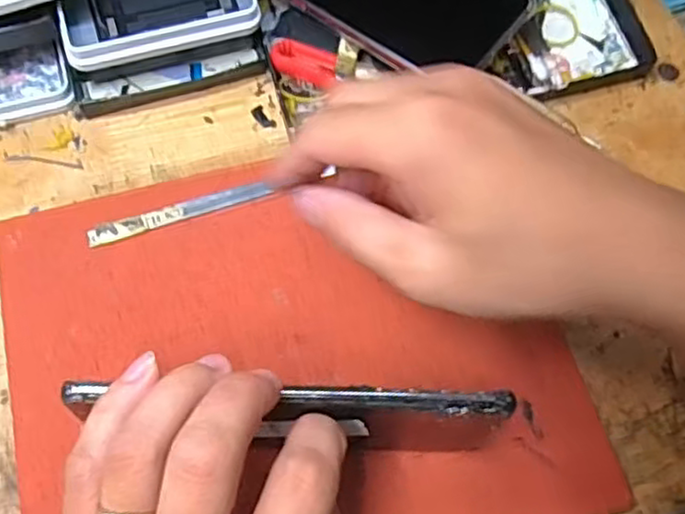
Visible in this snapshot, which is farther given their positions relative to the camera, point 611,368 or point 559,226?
point 611,368

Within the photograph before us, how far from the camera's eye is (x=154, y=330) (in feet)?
1.031

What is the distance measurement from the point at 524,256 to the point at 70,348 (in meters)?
0.207

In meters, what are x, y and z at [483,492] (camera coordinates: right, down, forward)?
(0.059, 0.099, 0.297)

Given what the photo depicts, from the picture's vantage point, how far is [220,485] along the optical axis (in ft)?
0.614

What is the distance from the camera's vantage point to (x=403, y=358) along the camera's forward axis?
317 millimetres

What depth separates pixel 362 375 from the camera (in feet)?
1.028

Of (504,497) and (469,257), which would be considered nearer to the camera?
(469,257)

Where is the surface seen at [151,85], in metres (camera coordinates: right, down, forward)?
(-0.104, -0.093, 0.362)

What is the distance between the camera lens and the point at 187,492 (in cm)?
18.5

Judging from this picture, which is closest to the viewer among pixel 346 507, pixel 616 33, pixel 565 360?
pixel 346 507

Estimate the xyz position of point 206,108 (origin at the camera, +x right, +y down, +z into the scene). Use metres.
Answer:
(-0.074, -0.080, 0.362)

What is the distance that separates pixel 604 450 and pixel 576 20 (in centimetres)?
23.4

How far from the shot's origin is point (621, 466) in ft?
1.007

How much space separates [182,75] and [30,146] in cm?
8.8

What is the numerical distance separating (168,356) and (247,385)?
10.9 cm

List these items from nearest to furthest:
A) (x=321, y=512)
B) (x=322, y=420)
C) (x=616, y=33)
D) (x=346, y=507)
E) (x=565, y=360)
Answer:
1. (x=321, y=512)
2. (x=322, y=420)
3. (x=346, y=507)
4. (x=565, y=360)
5. (x=616, y=33)

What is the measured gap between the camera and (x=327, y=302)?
12.72 inches

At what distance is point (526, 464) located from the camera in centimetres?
30.0

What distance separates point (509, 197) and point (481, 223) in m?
0.012

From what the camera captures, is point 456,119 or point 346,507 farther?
point 346,507

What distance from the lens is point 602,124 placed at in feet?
1.223

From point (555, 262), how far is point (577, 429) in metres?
0.124
